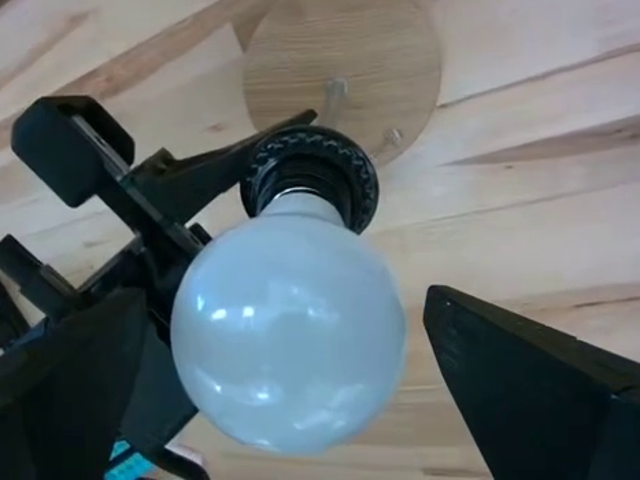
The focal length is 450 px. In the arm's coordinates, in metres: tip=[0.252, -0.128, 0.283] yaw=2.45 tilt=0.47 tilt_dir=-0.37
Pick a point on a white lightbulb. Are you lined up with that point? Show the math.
White lightbulb: pixel (288, 328)
Going straight down, the gripper lands at: (300, 307)
Error right in the picture: about 0.003 m
Error up in the picture: about 0.005 m, ignoring height (the point only appears below the landing spot because of the viewpoint)
Picture right, in the arm's axes = (cos(yaw), sin(yaw)) = (cos(2.45), sin(2.45)) = (-0.770, 0.638)
Picture up, in the arm's axes = (-sin(yaw), cos(yaw)) = (-0.638, -0.770)
Move = error right * picture right + error up * picture up = 0.003 * (-0.770, 0.638) + 0.005 * (-0.638, -0.770) = (-0.005, -0.002) m
New position = tip + move = (0.252, -0.128) + (-0.005, -0.002) = (0.247, -0.130) m
Distance to move = sqrt((-0.005)^2 + (-0.002)^2) = 0.005 m
Lined up (within 0.02 m)? 0.005 < 0.02, so yes
